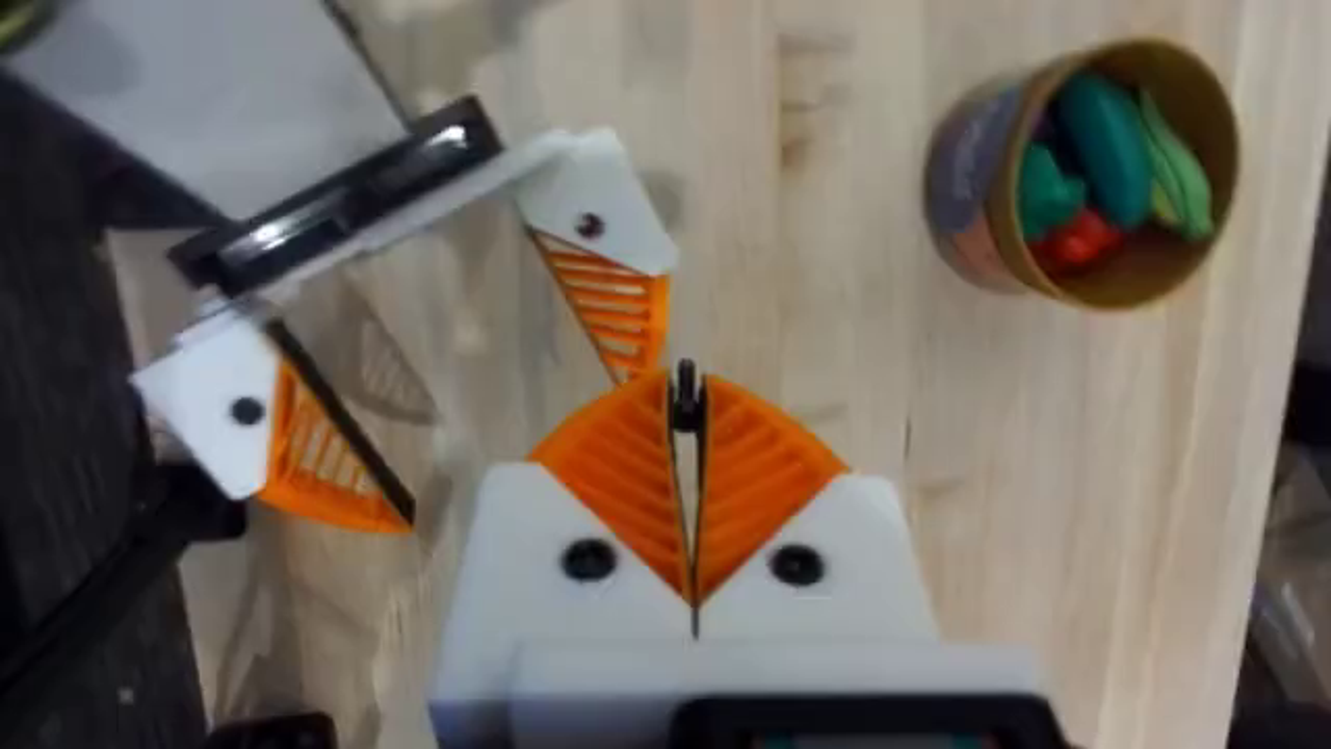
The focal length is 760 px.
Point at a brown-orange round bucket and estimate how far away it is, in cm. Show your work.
Position in the image: (982, 138)
Edges: (1055, 59), (1116, 306)
Size in the image = sqrt((1116 - 1055)**2 + (306 - 59)**2) = 254 px
Actual size ~ 14.1 cm
Depth = focal length * actual size / size in the image = 760 * 14.1 / 254 = 42.2 cm
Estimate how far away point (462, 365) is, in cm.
43.9
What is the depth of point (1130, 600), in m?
0.59
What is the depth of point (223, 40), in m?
0.17
